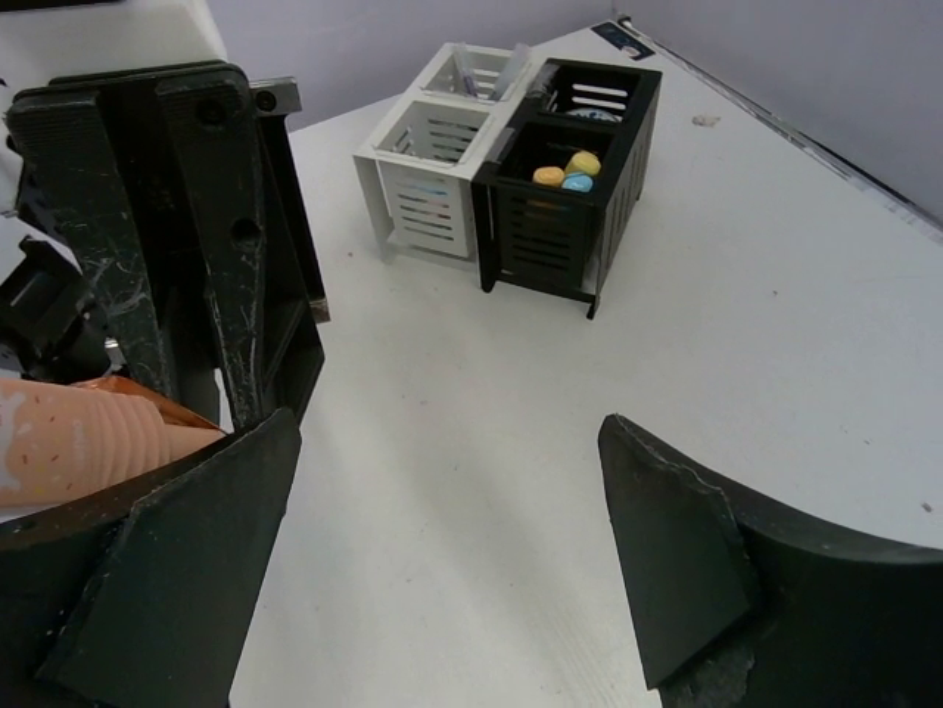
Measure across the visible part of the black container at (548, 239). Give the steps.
True span ~ 21.1 cm
Edges: (530, 288), (588, 64)
Span in pixels = sqrt((588 - 530)**2 + (288 - 64)**2) = 231 px
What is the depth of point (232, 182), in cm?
16.1
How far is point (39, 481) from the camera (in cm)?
9.0
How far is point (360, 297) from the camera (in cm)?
56.3
